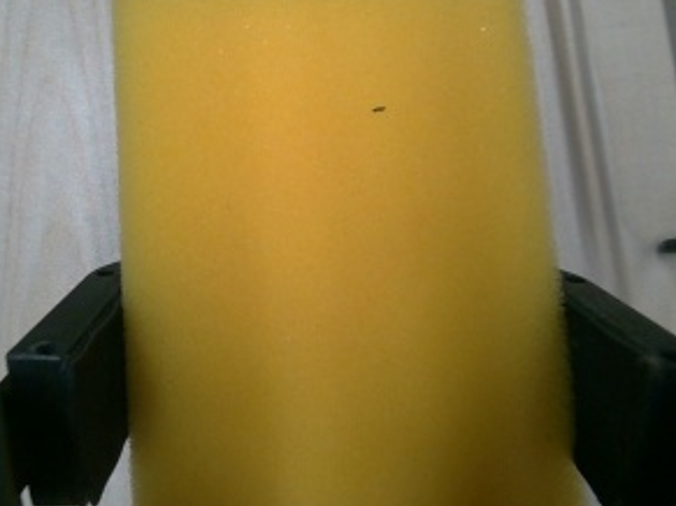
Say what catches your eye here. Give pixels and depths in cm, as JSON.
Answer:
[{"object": "sponge", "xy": [335, 205], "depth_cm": 6.8}]

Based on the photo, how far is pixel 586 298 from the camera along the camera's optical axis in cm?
8.4

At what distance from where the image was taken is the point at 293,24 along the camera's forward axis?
6.7 cm

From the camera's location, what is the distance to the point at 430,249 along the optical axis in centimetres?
7.0

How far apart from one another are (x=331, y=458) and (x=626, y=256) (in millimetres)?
120

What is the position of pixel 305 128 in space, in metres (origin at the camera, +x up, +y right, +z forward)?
(0.017, -0.005, 0.067)

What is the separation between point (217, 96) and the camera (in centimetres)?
6.8

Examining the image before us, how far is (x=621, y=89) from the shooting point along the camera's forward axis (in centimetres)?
15.7

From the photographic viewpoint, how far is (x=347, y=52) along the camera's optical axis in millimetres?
68

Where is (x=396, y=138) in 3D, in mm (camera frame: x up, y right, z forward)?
(15, 8, 69)

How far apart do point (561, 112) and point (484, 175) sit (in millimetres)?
97

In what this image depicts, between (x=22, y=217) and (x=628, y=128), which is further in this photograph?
(x=628, y=128)

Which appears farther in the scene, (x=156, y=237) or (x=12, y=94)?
(x=12, y=94)

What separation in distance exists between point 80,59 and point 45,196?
4.2 centimetres

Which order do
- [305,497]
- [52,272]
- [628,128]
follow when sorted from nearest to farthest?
[305,497] < [52,272] < [628,128]

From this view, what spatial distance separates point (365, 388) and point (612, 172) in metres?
0.121

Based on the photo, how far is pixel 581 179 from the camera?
0.501 ft

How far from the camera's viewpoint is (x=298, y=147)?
67 millimetres
